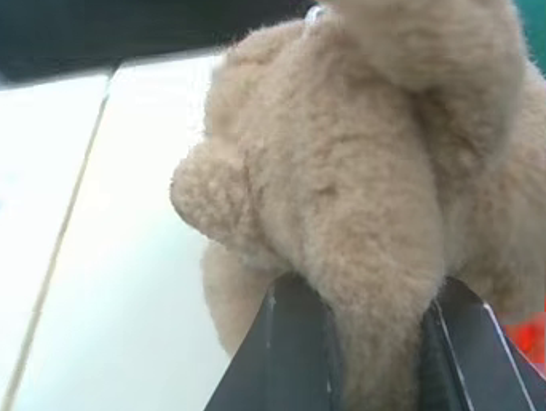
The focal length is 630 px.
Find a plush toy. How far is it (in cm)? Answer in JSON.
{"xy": [385, 171], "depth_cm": 7.6}
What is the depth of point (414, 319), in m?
0.075
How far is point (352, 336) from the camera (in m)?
0.075
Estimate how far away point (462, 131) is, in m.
0.083
